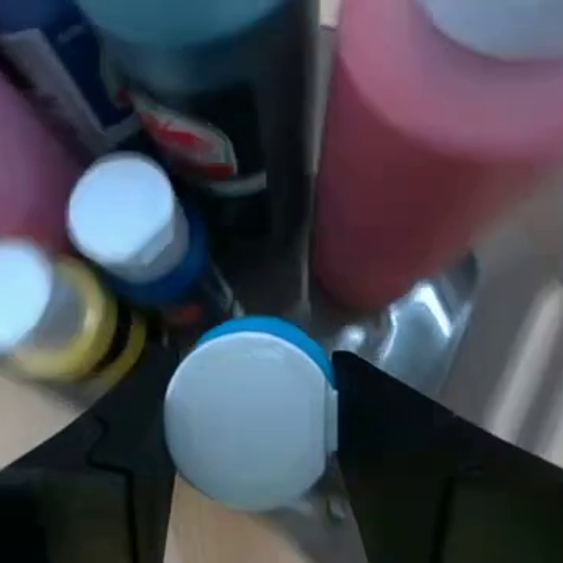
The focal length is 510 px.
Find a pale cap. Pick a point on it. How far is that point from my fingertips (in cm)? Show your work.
Where the fingertips would meet: at (258, 370), depth ≈ 10.9 cm
Pale cap: at (246, 410), depth ≈ 8.1 cm
Forward = object depth − fingertip depth = 8.1 − 10.9 = -2.8 cm
Right of the fingertips ≈ -0.5 cm
Down from the fingertips ≈ 0.2 cm
Total distance = √(forward² + right² + down²) = √((-2.8)² + (-0.5)² + 0.2²) = 2.9 cm
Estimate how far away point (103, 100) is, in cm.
14.4
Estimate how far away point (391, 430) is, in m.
0.07
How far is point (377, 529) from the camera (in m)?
0.08
